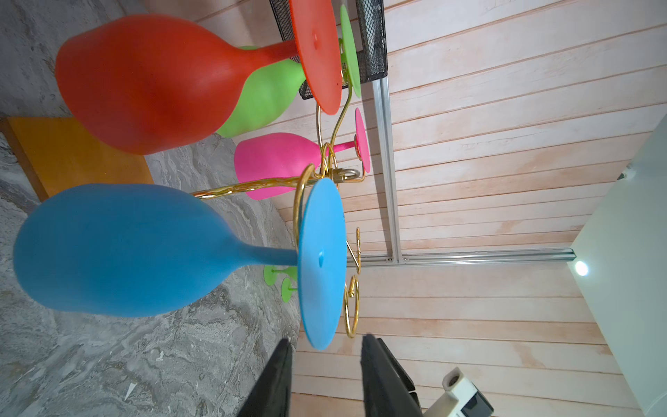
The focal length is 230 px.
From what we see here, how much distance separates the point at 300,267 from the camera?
0.084 metres

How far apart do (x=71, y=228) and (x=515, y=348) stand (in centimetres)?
101.5

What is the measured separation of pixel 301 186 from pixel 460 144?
608mm

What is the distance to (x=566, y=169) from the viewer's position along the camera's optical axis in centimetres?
60.5

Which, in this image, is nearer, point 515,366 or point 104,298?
point 104,298

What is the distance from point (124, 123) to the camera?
155 mm

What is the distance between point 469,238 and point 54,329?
39.51 inches

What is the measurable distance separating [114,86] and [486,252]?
1050 millimetres

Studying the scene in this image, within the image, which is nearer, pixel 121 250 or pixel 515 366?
pixel 121 250

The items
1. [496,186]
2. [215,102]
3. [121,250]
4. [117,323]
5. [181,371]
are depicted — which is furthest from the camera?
[496,186]

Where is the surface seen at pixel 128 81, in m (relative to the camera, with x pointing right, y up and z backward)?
(-0.120, 0.075, -0.141)

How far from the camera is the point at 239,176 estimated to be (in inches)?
12.01

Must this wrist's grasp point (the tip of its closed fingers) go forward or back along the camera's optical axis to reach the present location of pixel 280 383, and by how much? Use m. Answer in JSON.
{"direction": "back", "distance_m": 0.024}

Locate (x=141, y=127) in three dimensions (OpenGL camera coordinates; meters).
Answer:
(-0.124, 0.056, -0.157)

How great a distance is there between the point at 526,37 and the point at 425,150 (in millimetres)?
256

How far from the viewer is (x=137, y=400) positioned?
332 millimetres

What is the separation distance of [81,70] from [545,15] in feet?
2.034

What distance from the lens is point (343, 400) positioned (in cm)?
76.3

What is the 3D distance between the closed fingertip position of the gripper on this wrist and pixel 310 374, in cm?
88.0

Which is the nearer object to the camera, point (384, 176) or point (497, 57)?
point (497, 57)

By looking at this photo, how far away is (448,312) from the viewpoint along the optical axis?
0.828 metres

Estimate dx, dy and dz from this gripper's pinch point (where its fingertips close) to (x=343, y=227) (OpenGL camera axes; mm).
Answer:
(11, 44, -50)

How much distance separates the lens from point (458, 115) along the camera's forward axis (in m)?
0.532

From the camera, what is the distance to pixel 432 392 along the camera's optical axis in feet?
2.360

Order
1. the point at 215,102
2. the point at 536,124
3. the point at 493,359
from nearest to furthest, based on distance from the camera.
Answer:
the point at 215,102
the point at 536,124
the point at 493,359

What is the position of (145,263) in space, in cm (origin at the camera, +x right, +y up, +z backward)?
(-9.1, -2.3, -11.7)

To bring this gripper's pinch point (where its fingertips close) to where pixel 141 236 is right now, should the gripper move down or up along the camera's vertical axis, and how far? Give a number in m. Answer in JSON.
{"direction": "up", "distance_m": 0.041}
